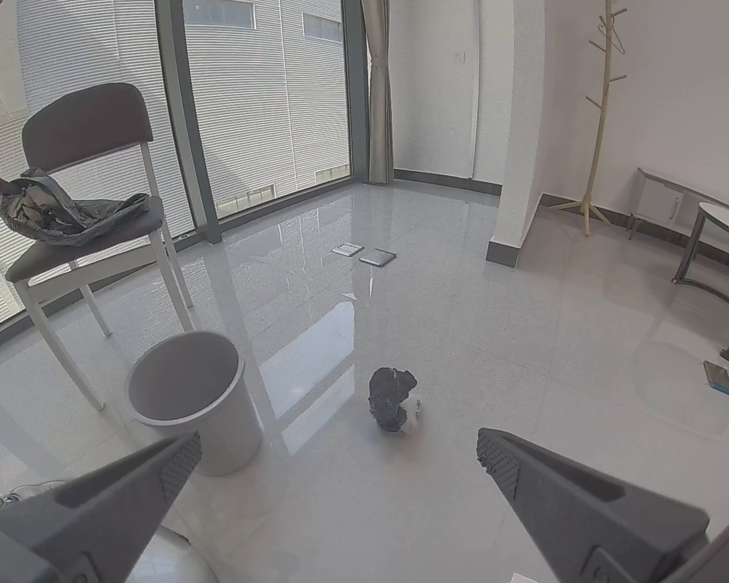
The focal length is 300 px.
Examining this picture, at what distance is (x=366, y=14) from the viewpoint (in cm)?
175.4

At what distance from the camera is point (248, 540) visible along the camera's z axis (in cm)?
41.1

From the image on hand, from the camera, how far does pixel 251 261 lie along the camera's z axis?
1309 mm

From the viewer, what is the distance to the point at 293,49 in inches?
64.47

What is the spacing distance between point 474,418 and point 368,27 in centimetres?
260.0

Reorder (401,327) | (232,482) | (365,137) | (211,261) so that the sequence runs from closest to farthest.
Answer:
(232,482)
(401,327)
(211,261)
(365,137)

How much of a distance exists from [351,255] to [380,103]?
61.05 inches

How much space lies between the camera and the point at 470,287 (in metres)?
1.12

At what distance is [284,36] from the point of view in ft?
5.04

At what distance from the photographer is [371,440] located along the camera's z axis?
0.61 metres

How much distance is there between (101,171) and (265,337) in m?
1.16

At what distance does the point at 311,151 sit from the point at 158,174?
1.17 m

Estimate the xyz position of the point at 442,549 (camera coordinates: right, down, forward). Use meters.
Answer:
(0.147, 0.450, 0.414)

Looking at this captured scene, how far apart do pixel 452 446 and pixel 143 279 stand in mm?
1414

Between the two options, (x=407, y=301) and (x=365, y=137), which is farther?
(x=365, y=137)

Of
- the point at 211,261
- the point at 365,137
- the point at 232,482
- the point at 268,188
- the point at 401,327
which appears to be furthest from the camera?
the point at 365,137

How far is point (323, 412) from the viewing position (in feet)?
2.18

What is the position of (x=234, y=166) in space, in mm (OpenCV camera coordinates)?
(-781, -763, 1605)

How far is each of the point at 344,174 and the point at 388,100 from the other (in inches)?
28.44

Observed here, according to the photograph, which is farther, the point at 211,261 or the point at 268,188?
the point at 268,188

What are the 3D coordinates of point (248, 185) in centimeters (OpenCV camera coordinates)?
(-73.5, -67.9, 174.1)

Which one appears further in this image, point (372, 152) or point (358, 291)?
point (372, 152)

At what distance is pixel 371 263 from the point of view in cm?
128.4
